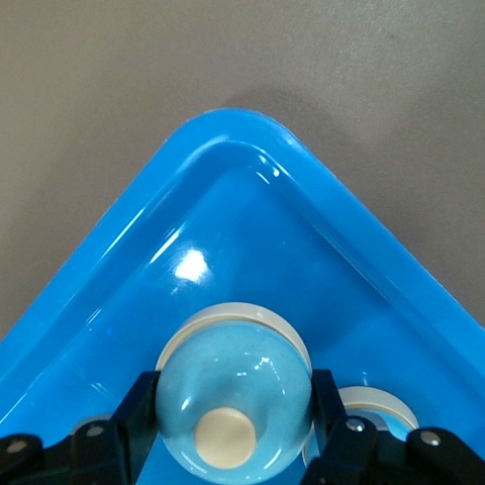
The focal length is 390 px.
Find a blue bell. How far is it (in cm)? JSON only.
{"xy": [237, 376], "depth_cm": 12.6}
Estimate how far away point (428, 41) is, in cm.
16.8
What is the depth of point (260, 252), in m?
0.20
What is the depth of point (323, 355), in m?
0.21
